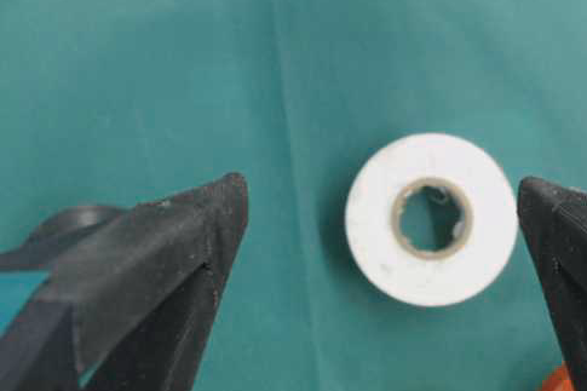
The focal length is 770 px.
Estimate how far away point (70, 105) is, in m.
0.362
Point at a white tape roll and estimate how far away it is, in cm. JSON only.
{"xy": [418, 276], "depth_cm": 34.1}
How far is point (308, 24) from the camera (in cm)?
37.1
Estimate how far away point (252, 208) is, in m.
0.361
